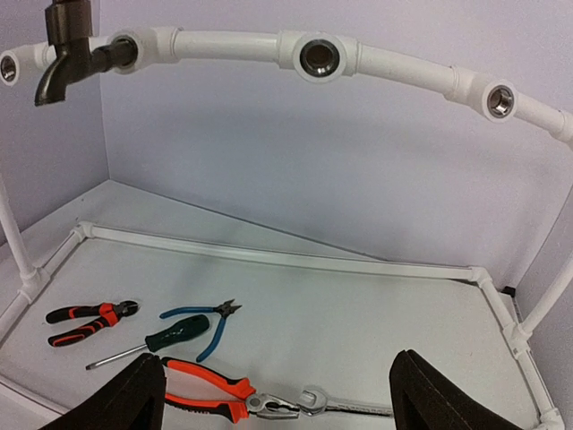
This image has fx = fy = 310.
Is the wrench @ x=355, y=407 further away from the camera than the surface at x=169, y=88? no
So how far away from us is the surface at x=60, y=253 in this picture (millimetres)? 509
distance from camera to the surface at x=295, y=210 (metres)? 0.678
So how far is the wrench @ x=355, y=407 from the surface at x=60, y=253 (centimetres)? 59.4
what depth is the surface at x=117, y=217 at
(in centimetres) 66.1
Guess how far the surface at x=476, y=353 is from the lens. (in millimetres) 420
